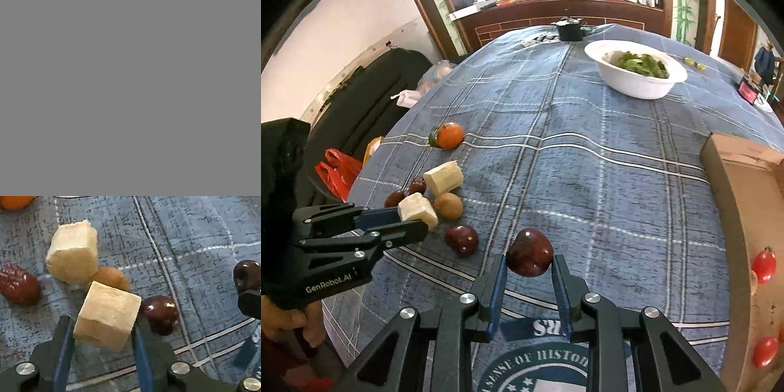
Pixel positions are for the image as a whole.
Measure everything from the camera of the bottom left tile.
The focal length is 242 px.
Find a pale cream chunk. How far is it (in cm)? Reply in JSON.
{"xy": [107, 319], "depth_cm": 10.8}
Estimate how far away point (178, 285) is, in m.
0.180
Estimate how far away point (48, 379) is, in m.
0.074
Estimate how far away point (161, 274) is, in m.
0.181
